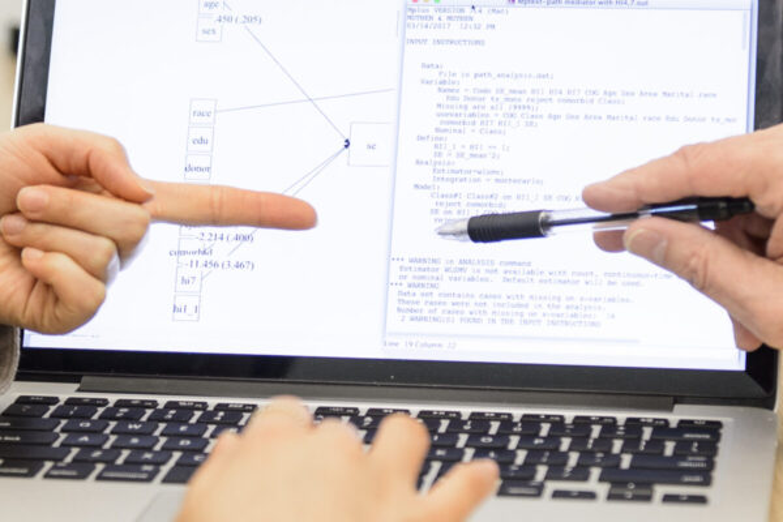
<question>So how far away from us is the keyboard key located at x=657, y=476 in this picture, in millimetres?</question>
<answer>I'd estimate 508 mm.</answer>
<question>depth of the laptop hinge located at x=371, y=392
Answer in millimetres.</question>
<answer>It's roughly 597 mm from the lens.</answer>
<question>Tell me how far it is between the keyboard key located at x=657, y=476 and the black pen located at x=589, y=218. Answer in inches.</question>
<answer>Around 4.0 in, point to point.</answer>
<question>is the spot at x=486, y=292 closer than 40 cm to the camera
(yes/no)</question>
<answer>No.</answer>
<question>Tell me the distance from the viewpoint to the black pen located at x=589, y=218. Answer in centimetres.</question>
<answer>It's about 52.5 cm away.</answer>
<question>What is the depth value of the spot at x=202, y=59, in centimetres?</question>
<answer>The depth is 63.0 cm.</answer>
